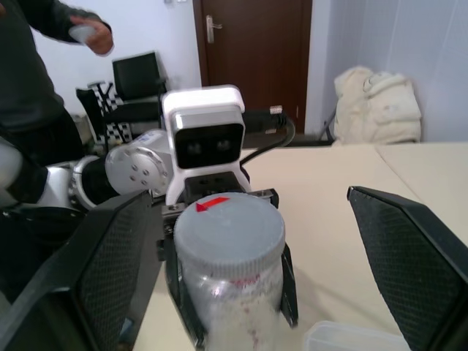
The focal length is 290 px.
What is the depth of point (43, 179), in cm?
29.3
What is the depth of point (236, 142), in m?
0.181
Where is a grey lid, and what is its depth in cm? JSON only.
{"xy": [244, 246], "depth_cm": 10.3}
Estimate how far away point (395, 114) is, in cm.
95.8
